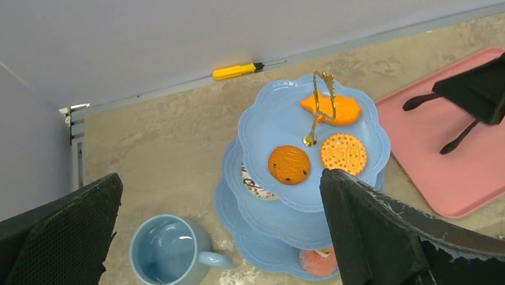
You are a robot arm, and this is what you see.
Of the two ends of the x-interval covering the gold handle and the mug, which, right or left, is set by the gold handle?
Right.
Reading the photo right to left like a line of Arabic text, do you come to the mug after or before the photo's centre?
After.
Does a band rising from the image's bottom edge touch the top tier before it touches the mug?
No.
